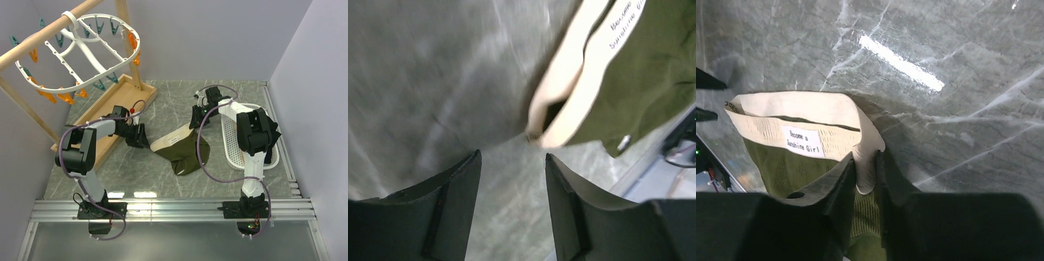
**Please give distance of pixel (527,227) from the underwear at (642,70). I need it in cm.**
20.9

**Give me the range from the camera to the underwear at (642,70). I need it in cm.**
21.3

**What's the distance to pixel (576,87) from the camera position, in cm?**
16.4

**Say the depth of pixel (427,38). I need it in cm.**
10.3

